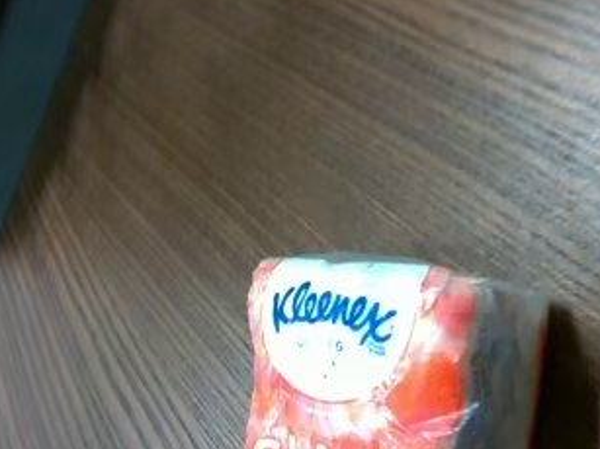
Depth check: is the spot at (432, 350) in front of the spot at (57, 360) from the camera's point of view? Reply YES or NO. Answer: YES
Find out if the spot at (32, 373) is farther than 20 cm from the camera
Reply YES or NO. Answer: YES
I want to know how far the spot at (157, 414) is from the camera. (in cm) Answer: 20 cm
